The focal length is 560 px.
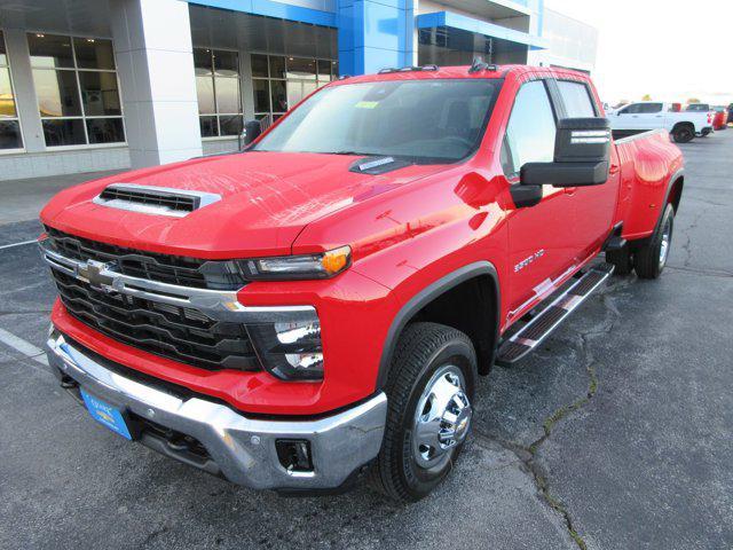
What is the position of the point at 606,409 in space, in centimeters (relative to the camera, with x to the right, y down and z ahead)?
(147, 83, 341)

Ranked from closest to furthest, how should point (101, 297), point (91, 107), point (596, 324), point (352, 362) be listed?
point (352, 362) → point (101, 297) → point (596, 324) → point (91, 107)

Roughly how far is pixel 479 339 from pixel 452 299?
0.93ft

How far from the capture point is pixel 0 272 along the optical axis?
629cm

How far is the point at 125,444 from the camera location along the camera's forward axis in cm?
310

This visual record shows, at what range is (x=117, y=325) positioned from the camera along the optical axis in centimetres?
236

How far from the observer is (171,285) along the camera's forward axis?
6.51 ft

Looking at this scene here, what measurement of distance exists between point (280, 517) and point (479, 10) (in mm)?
21764

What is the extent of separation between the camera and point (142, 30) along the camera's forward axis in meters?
9.59

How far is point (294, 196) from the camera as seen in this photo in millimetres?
2230

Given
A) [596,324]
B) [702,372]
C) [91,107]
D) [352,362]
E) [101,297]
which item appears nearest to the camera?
[352,362]

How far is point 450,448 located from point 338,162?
1.51m

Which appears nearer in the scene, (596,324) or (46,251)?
(46,251)

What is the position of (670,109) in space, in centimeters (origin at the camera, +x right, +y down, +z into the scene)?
(1478, -804, 2703)

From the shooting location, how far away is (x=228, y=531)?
245 centimetres

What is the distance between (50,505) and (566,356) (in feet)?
11.1

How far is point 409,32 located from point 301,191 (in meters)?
14.5

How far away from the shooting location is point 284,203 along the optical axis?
2145mm

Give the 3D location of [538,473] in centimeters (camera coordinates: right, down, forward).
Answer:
(87, 100, 280)

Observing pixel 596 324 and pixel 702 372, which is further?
pixel 596 324

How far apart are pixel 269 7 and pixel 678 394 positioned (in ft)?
38.7

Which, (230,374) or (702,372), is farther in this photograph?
(702,372)

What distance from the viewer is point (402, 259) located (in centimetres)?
212
